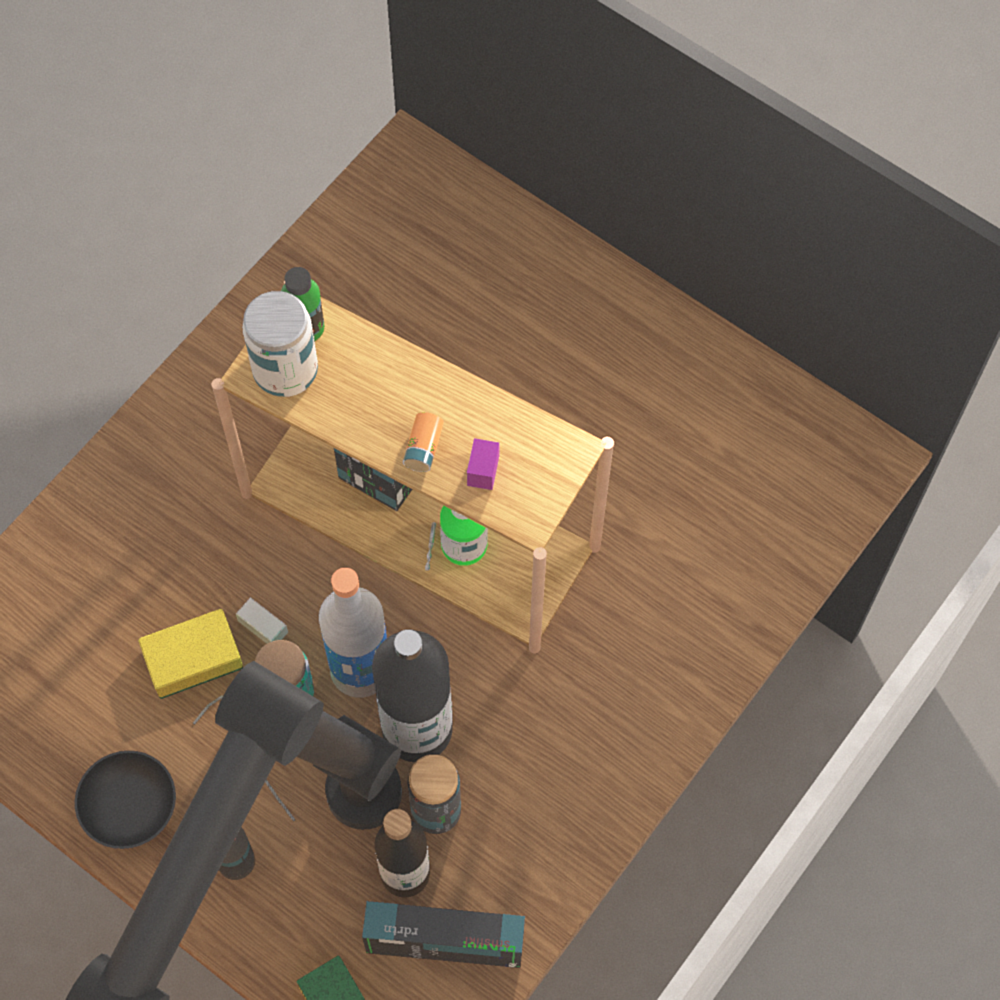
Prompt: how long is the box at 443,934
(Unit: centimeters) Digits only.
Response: 18

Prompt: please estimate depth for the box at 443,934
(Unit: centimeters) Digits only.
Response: 234

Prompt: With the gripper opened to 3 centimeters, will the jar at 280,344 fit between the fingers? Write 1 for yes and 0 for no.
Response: 0

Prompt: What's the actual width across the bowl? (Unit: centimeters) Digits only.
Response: 12

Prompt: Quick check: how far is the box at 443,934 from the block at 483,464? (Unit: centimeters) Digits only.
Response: 54

